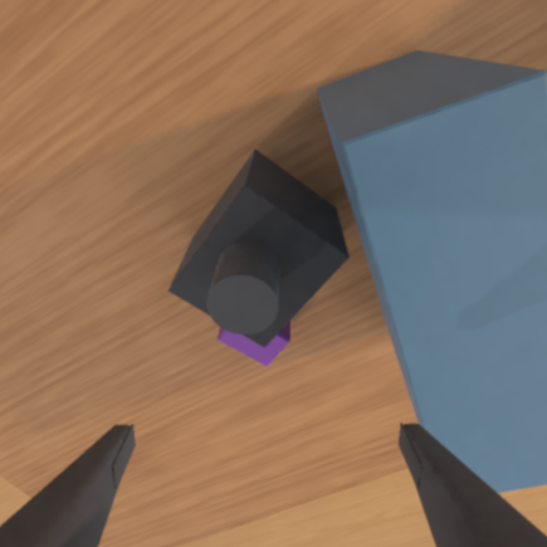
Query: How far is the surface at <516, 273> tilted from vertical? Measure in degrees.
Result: 90°
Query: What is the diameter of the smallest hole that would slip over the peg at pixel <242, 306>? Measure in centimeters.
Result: 3.1cm
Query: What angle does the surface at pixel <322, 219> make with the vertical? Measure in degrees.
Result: 0°
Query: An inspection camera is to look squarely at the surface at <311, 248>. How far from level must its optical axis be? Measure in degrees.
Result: 90°
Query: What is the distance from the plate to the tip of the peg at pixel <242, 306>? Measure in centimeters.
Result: 3.4cm
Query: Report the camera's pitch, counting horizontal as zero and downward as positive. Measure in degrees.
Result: 60°
